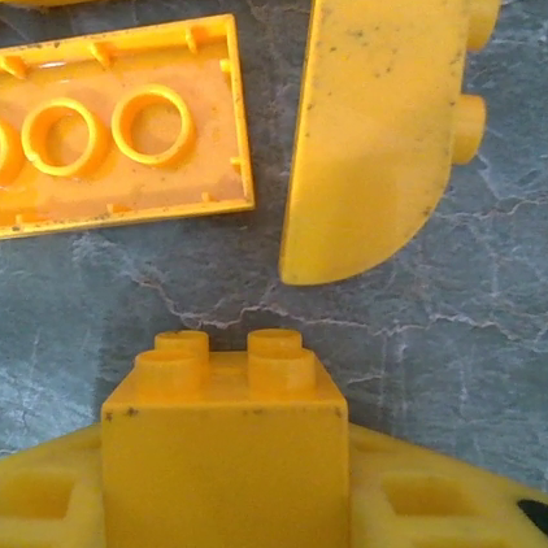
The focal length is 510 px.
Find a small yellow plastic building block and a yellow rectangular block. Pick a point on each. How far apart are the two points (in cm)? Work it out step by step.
Small yellow plastic building block: at (104, 129), depth ~ 8.8 cm
Yellow rectangular block: at (225, 446), depth ~ 6.4 cm
Gap in the image plane ~ 5.1 cm
Depth gap = 8.8 - 6.4 = 2.4 cm
Distance = sqrt(gap in the image plane**2 + depth gap**2) = sqrt(5.1**2 + 2.4**2) = 5.6 cm
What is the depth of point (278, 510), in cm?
6.3
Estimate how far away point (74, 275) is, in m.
0.099
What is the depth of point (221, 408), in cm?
6.4
